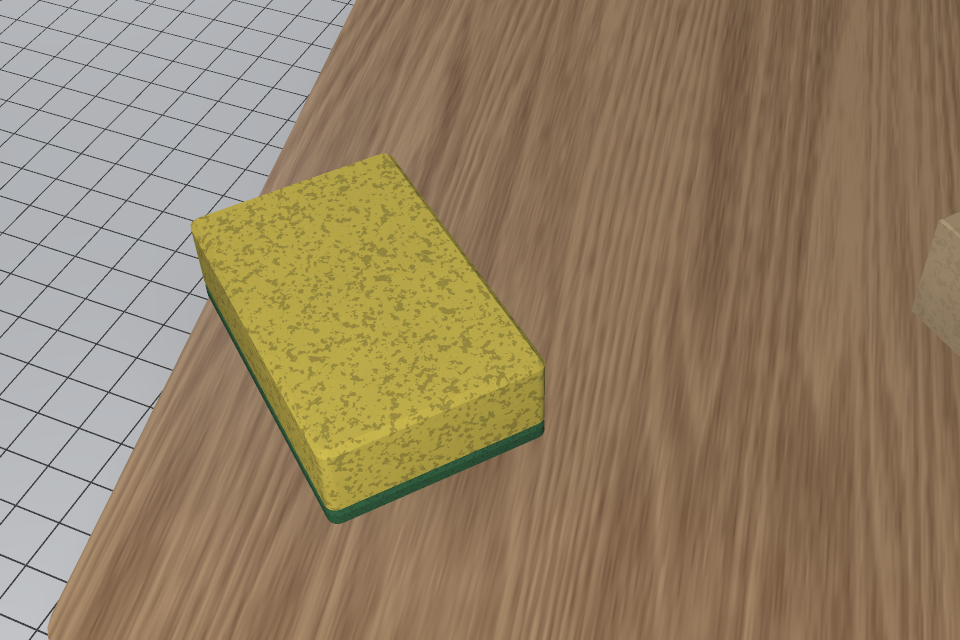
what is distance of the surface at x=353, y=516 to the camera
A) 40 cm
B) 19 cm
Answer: A
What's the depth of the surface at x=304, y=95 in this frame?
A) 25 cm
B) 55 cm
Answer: B
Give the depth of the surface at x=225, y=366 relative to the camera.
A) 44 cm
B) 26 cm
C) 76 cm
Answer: A
